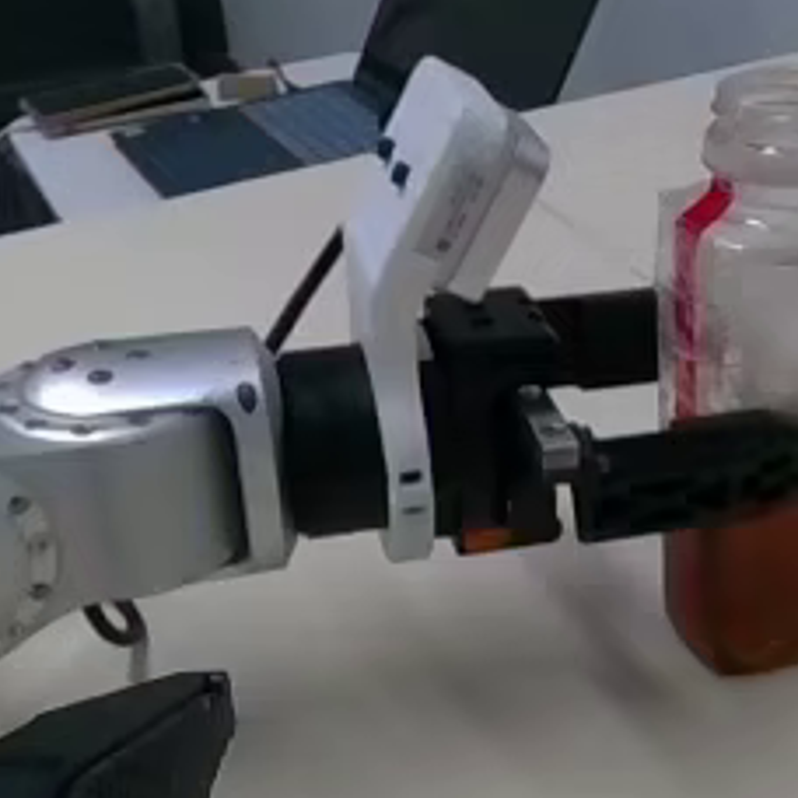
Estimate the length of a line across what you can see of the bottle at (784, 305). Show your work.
Real size: about 15.6 cm
Opposite edges: (784, 68), (784, 666)
Size in pixels = 666 - 68 = 598 px
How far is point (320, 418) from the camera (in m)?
0.316
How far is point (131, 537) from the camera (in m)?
0.310
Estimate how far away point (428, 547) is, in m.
0.332
